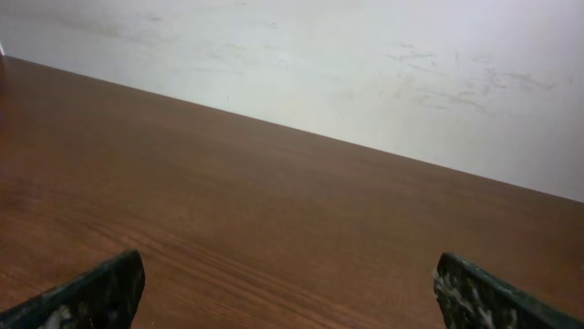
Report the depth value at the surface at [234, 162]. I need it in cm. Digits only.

49.4

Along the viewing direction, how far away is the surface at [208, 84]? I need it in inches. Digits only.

26.4

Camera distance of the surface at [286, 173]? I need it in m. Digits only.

0.488

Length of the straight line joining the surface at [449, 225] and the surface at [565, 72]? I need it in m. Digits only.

0.317

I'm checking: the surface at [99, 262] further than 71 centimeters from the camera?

no

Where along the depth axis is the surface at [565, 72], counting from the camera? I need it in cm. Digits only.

46.9

